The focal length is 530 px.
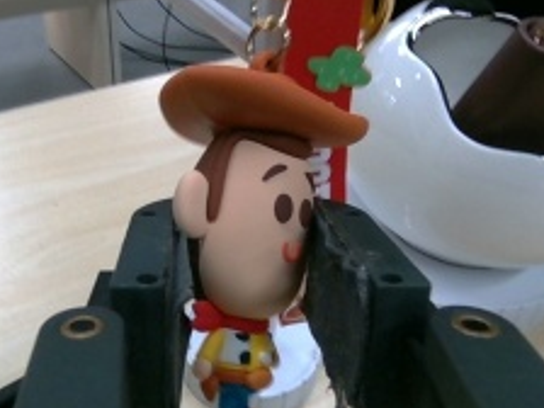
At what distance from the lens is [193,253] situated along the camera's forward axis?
0.311 ft

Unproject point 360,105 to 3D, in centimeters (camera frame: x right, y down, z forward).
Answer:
(3.8, -4.3, 23.6)

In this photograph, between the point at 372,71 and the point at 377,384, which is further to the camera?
the point at 372,71

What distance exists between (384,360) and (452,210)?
15.6 cm

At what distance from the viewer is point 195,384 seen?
0.203 meters

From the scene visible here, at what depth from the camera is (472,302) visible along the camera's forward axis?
0.249 metres

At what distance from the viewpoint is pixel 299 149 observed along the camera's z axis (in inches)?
3.94

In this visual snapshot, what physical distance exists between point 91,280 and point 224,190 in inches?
6.91

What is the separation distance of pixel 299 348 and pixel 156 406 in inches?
5.69

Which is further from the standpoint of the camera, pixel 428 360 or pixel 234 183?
pixel 234 183

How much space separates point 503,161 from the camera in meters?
0.203

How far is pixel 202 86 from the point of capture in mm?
91

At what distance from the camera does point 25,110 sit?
0.365m

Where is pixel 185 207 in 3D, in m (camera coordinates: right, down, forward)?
(-0.016, 0.001, 0.093)

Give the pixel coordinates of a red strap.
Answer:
(326,13)

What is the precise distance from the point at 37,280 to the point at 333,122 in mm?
196

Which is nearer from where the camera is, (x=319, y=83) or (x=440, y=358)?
(x=440, y=358)

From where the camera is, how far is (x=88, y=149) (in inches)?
13.15
